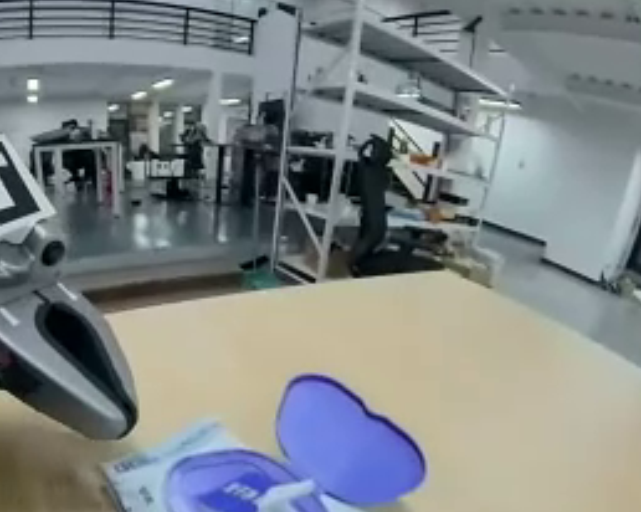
Estimate depth: the spot at (326, 262). Measure in centimetres. -> The camera is 273 cm from the spot at (326, 262).
Estimate depth: the spot at (190, 500). Measure in centimetres. -> The camera is 17 cm from the spot at (190, 500).
Estimate depth: the spot at (324, 75). Measure in centimetres. -> The camera is 269 cm from the spot at (324, 75).
Estimate depth: the spot at (580, 475). Measure in centimetres. -> The camera is 31 cm from the spot at (580, 475).
Estimate depth: the spot at (115, 254). Measure in centimetres. -> The camera is 245 cm from the spot at (115, 254).
